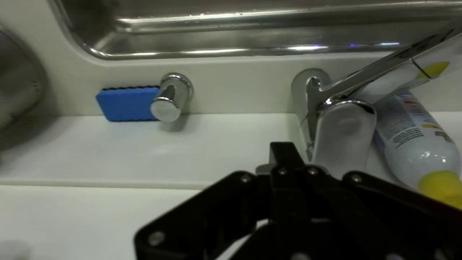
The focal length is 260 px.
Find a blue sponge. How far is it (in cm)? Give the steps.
Pixel: (124, 103)
Endpoints: (127, 87), (128, 120)
Apparent span = sqrt((128 - 127)**2 + (120 - 87)**2) = 33 px
True span ~ 5.7 cm
Depth = focal length * true span / apparent span = 260 * 5.7 / 33 = 44.9 cm
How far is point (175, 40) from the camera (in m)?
0.44
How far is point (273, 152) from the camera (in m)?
0.15
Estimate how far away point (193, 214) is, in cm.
9.6
